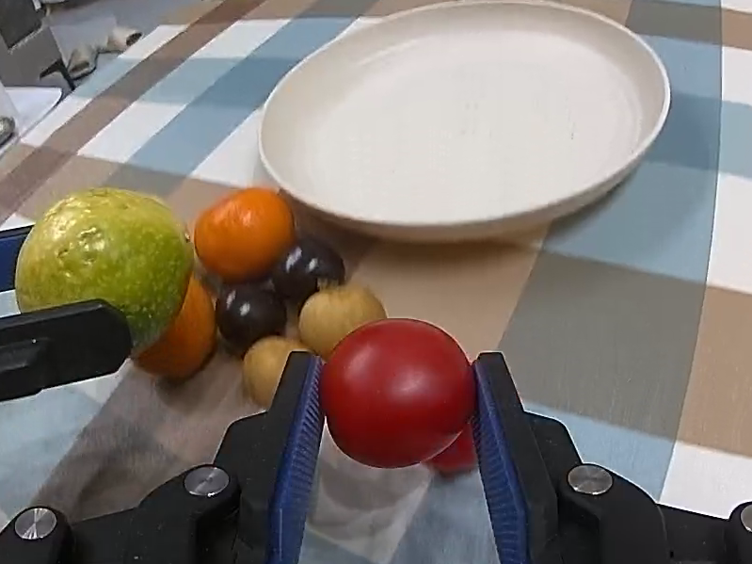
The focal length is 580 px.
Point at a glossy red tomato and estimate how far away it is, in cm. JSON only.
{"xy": [398, 391], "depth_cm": 10.6}
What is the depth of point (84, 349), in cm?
11.4
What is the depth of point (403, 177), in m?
0.258
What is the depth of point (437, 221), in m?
0.200
